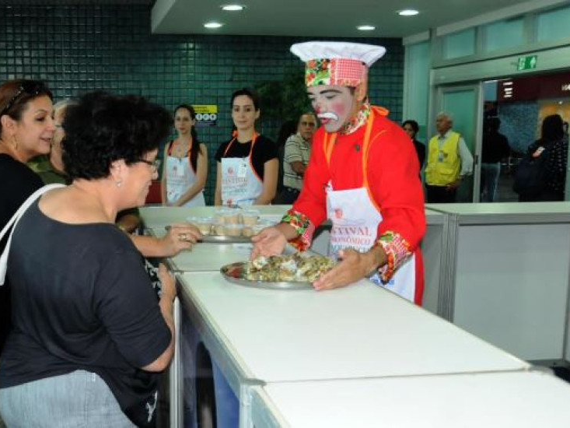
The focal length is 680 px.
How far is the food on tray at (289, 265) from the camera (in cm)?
196.7
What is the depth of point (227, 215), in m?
2.947
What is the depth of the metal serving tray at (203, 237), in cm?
279.9
